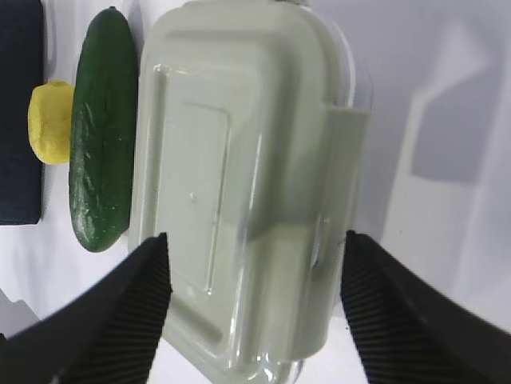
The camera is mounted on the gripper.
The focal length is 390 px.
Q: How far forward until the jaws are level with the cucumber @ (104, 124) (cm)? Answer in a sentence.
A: In the pointing direction, the distance still to close between the jaws and the cucumber @ (104, 124) is 15.8 cm.
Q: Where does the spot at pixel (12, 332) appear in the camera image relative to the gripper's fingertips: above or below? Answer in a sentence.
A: The spot at pixel (12, 332) appears below the gripper's fingertips in the camera image.
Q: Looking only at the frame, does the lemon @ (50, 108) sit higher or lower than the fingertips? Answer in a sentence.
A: In the frame, the lemon @ (50, 108) appears higher than the fingertips.
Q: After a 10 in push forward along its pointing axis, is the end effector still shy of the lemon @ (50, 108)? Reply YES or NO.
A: NO
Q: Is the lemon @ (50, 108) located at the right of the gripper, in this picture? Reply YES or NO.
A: NO
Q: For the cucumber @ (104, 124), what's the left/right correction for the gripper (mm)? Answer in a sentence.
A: The left/right gap between the gripper fingers and the cucumber @ (104, 124) measures 97 mm left.
